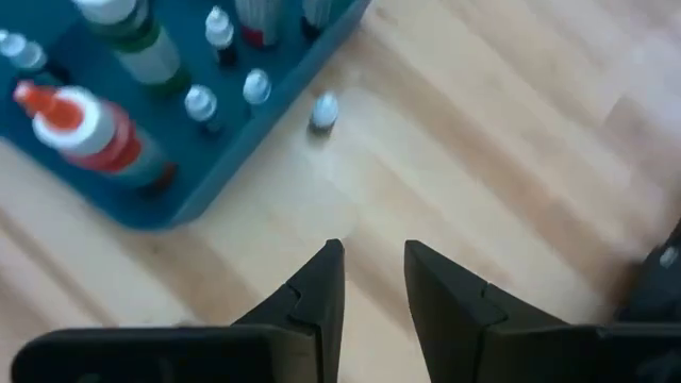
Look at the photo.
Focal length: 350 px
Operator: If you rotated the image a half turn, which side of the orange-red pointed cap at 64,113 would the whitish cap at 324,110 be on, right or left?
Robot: left
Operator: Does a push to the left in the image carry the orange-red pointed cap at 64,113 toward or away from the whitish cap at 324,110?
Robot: away from
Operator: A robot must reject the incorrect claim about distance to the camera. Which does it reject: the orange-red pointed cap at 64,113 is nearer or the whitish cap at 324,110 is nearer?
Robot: the whitish cap is nearer
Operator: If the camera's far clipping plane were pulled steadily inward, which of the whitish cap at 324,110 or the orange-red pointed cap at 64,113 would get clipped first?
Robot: the whitish cap
